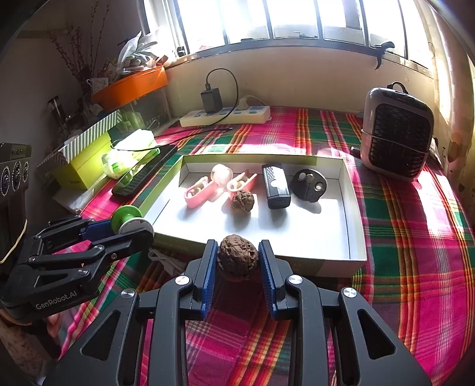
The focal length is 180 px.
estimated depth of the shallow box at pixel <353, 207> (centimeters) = 16.1
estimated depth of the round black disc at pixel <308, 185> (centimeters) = 20.8
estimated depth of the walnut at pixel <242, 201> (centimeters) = 20.2
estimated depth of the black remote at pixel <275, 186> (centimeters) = 20.8
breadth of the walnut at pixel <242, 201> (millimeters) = 26
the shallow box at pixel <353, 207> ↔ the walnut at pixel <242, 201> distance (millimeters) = 121
